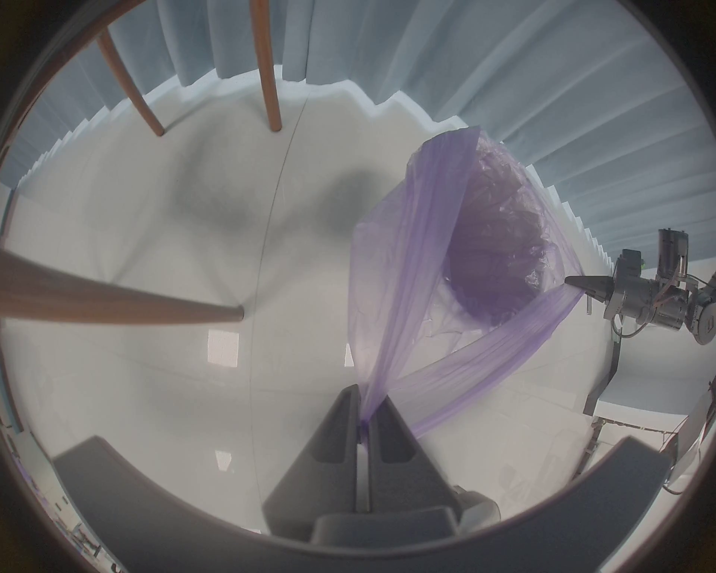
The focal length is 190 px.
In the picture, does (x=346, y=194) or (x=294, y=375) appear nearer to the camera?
(x=294, y=375)

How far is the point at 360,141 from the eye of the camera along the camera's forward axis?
0.404 metres

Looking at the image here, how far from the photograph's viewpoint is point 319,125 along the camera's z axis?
1.250 feet

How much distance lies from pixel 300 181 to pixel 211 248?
22.4cm

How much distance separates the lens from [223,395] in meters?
0.297

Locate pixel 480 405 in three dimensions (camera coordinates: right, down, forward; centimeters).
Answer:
(35.1, 33.8, 43.9)

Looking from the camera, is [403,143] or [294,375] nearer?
[294,375]

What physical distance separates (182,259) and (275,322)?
0.762 feet

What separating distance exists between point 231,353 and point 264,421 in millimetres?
149

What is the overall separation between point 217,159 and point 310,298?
14.98 inches

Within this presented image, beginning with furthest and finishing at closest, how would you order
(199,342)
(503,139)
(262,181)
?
(503,139)
(262,181)
(199,342)

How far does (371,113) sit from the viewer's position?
0.418 m

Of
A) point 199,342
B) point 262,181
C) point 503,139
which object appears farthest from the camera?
point 503,139

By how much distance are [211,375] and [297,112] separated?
0.628 metres

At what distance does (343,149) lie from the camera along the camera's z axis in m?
0.392

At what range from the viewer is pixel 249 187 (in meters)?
0.338

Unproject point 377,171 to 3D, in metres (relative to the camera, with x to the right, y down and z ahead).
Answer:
(0.047, -0.271, 0.410)

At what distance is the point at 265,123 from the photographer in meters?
0.350

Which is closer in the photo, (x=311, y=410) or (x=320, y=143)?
(x=311, y=410)

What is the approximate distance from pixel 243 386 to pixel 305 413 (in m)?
0.131

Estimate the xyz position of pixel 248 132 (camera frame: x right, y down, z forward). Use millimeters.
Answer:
(-255, -361, 340)

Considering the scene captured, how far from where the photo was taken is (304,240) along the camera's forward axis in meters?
0.360

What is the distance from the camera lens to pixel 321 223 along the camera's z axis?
1.213 feet
